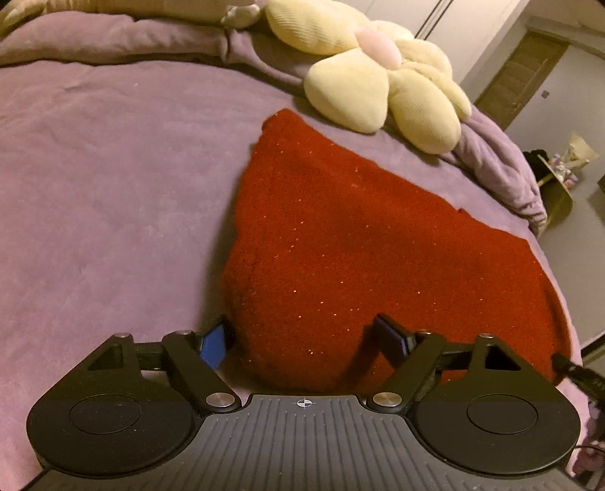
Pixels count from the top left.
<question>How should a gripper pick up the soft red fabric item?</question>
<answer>Pinch a fold or edge of the fabric gently and lift it slowly so it doesn't slip.</answer>
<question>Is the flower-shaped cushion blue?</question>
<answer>No, its petals are pale yellow.</answer>
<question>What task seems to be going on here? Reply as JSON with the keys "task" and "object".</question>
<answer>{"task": "handling or folding fabric on a bed", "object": "red cloth"}</answer>
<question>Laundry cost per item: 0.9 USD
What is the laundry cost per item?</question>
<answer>The laundry cost per item is 0.9 USD.</answer>
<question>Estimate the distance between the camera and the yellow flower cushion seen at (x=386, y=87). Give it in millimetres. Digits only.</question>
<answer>448</answer>
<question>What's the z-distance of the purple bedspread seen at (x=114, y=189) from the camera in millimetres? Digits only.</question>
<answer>190</answer>
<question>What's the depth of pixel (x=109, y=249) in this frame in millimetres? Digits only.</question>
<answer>162</answer>
